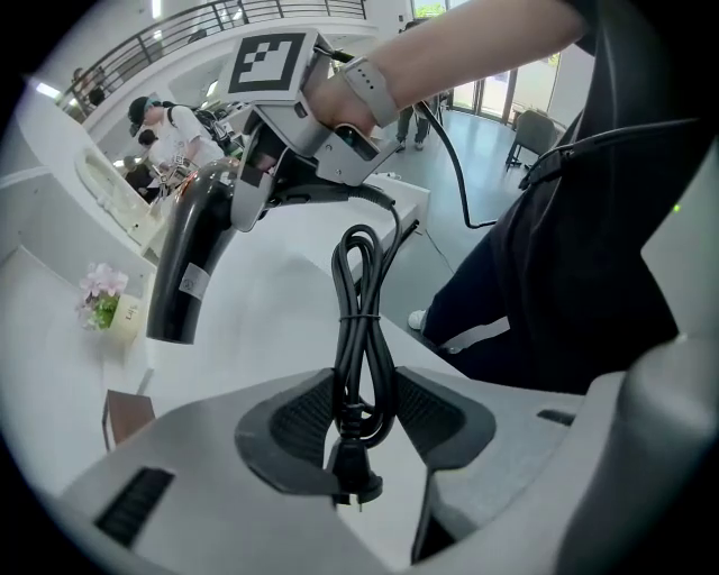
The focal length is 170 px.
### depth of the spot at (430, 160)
Around 186.8 cm.

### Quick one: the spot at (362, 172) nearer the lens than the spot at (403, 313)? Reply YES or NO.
YES.

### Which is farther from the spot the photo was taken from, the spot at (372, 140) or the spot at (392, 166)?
The spot at (392, 166).

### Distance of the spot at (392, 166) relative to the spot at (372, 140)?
Around 218.6 cm.

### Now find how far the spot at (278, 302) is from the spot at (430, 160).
Around 259.9 cm.

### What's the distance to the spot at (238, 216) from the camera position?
Around 14.2 cm.

